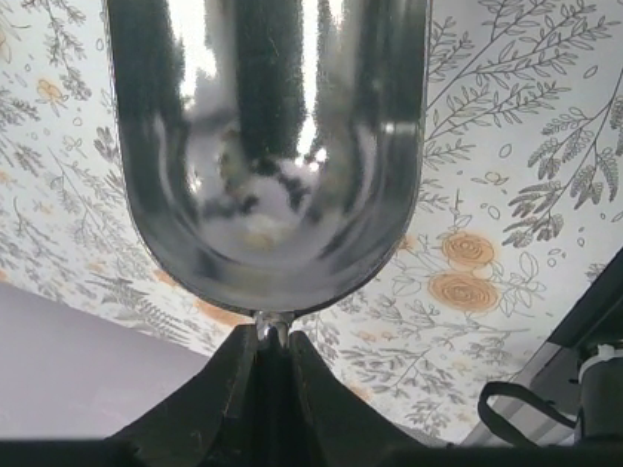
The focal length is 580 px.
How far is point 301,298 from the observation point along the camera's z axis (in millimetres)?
125

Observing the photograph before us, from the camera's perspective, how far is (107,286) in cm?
53.0

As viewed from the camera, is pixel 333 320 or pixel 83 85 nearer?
pixel 83 85

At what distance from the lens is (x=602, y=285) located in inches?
11.45

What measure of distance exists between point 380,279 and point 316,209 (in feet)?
0.802

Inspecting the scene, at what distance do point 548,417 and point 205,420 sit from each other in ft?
1.221

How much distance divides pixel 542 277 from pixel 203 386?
9.67 inches

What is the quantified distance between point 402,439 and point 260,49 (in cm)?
7.3

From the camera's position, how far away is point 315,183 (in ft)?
0.382

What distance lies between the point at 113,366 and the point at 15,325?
13.4cm

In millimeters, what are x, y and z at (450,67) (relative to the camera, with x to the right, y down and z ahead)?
(51, -61, 223)

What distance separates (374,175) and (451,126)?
137mm

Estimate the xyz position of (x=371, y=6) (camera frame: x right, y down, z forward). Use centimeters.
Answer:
(1.1, -4.1, 10.9)

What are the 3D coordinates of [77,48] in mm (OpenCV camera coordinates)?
(-114, -91, 282)

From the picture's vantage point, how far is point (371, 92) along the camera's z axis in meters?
0.113

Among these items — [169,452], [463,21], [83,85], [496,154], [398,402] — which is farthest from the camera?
[398,402]

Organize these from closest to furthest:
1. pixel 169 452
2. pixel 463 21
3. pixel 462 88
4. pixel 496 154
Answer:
pixel 169 452 → pixel 463 21 → pixel 462 88 → pixel 496 154

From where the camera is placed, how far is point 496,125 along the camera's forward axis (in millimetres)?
237

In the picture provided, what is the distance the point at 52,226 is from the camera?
0.462 m

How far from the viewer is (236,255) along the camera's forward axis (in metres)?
0.121

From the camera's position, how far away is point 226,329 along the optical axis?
510mm

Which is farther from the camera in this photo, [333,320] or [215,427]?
[333,320]

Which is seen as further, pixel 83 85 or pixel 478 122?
pixel 83 85
